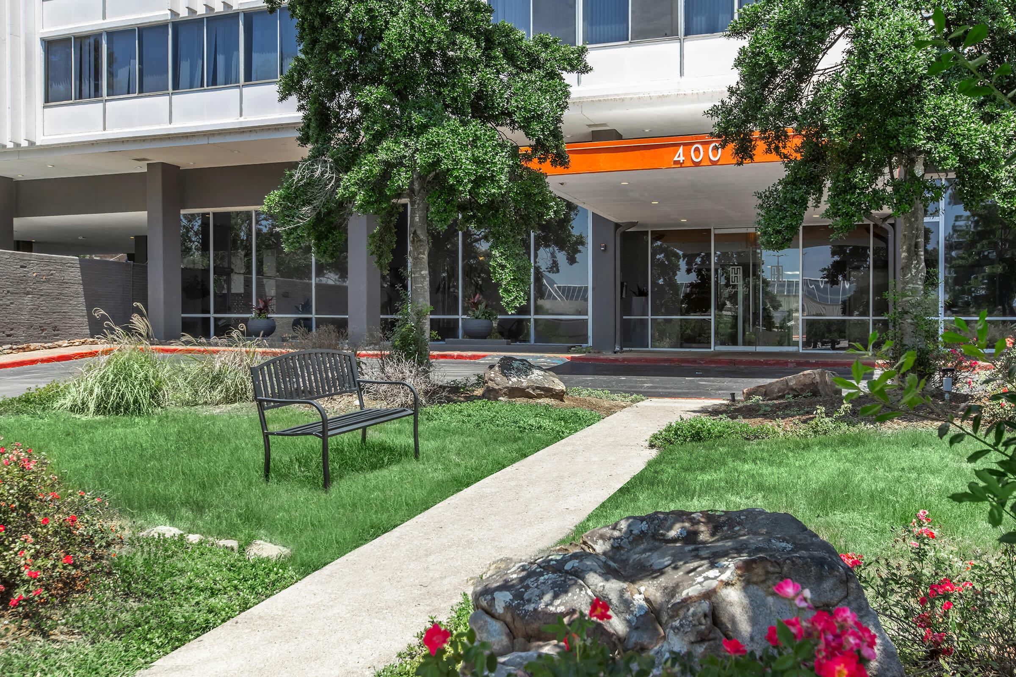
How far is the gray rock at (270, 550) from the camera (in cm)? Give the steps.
Edge pixels: (245, 549), (290, 550)
Real span ≈ 27.1 cm
Span in pixels = √((290 − 245)² + (550 − 549)²) = 45 px
Focal length ≈ 750 px
Depth = focal length × real span ÷ span in pixels = 750 × 27.1 ÷ 45 = 451.7 cm
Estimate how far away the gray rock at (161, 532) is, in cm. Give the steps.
Edge pixels: (141, 532), (182, 533)
Real span ≈ 26.1 cm
Span in pixels = √((182 − 141)² + (533 − 532)²) = 41 px
Depth = focal length × real span ÷ span in pixels = 750 × 26.1 ÷ 41 = 477.4 cm
